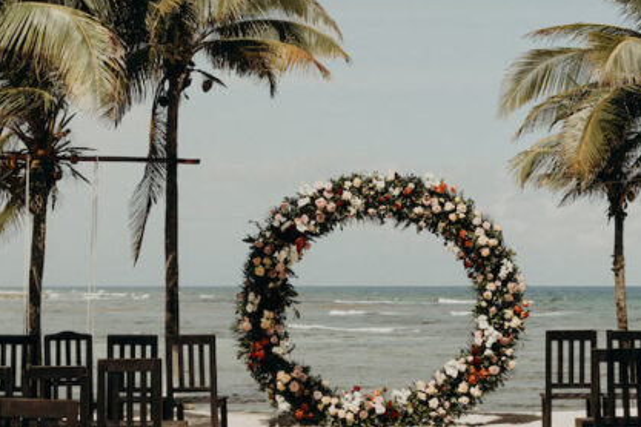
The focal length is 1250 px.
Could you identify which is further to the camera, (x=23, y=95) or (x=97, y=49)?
(x=23, y=95)

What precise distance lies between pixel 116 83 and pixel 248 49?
278 cm

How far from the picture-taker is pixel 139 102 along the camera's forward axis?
1895 cm

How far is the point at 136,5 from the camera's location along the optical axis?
18.4 m

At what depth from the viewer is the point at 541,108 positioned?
22.2 metres

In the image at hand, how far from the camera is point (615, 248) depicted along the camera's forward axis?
2311cm

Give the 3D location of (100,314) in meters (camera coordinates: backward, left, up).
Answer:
(-76.08, 13.19, -5.99)

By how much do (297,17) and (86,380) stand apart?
11586 mm

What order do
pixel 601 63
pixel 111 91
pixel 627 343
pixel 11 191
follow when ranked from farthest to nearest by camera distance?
pixel 11 191
pixel 601 63
pixel 111 91
pixel 627 343

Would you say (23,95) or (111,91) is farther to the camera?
(23,95)

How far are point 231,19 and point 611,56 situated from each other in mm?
5412

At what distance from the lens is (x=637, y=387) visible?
9991 millimetres

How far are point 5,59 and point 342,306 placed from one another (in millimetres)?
62178

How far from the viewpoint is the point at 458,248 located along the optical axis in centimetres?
1435

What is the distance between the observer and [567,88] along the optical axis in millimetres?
18722

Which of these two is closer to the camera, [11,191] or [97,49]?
[97,49]

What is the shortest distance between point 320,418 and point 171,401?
4.05 meters

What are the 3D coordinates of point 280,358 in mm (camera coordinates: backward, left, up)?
(-14164, 443, -1621)

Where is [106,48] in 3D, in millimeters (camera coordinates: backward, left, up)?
(-15163, 2596, 2016)

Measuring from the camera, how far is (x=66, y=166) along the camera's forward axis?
70.7 feet

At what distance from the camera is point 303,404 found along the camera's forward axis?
1413cm

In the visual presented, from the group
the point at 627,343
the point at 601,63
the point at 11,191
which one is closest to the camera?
the point at 627,343

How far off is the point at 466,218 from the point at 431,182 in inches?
23.3
